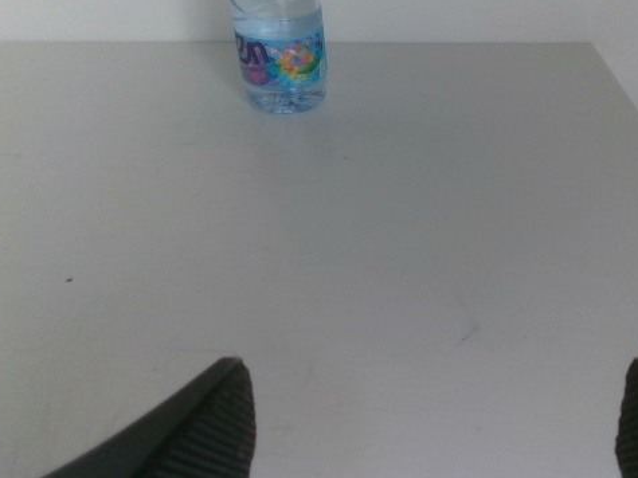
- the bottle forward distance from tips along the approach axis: 36.0 centimeters.
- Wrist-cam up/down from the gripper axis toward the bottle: Up.
